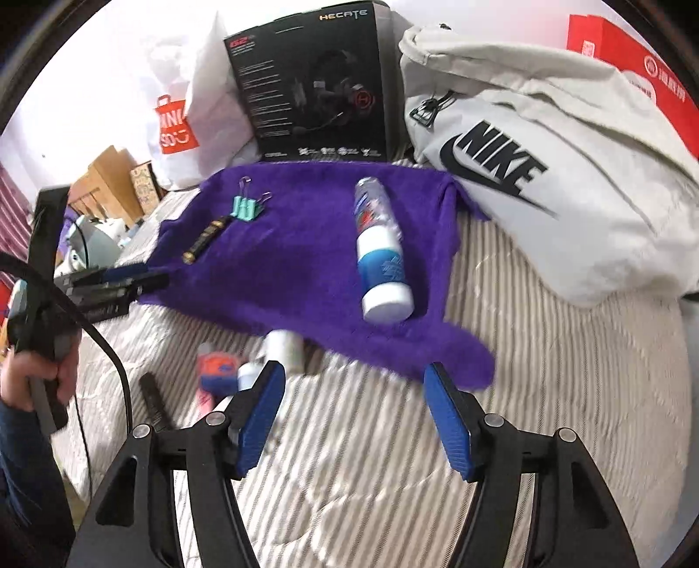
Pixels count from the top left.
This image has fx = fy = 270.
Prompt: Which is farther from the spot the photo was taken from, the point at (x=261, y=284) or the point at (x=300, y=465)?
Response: point at (x=261, y=284)

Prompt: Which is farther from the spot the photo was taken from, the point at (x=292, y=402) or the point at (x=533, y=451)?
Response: point at (x=292, y=402)

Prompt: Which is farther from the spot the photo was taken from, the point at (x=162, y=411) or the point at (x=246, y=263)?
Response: point at (x=246, y=263)

